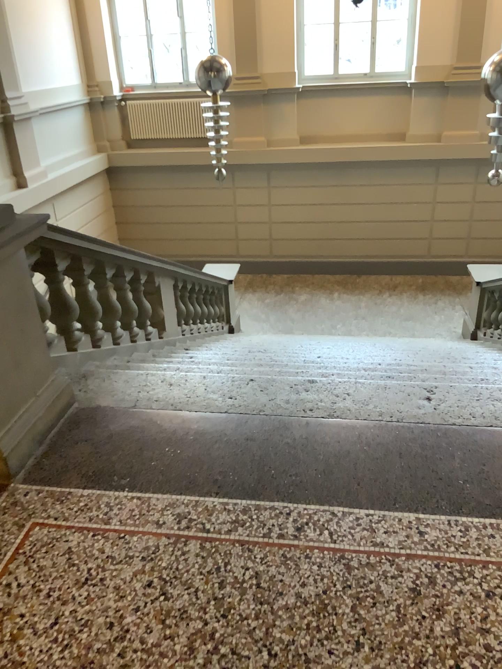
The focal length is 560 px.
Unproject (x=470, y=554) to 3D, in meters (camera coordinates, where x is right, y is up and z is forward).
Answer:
(0.70, -0.72, 1.77)

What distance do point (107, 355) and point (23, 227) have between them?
1171 mm

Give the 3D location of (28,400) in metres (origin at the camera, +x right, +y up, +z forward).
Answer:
(-0.92, -0.30, 2.34)

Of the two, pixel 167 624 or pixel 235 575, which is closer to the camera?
pixel 167 624

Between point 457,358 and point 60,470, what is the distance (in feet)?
7.50

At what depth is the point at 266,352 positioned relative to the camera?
11.5 ft

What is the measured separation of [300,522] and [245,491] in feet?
0.83

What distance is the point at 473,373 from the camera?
2.96m

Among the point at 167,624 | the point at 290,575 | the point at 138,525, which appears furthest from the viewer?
the point at 138,525

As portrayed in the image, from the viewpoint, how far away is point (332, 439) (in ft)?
7.64

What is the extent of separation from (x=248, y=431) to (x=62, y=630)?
41.3 inches

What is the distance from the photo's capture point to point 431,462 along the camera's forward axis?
7.09 feet

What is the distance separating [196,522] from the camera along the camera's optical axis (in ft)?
6.35

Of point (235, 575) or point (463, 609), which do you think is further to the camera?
point (235, 575)

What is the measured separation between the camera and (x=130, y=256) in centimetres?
384

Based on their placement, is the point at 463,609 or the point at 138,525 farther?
the point at 138,525

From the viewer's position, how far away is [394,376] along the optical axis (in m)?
2.94

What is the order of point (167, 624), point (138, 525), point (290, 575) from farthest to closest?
1. point (138, 525)
2. point (290, 575)
3. point (167, 624)

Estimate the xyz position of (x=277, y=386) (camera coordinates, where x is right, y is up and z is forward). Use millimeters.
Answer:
(136, -298, 2795)

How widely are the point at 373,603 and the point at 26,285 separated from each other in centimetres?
174

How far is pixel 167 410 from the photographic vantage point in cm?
257

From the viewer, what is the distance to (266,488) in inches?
81.7

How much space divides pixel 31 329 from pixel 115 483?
2.45 ft
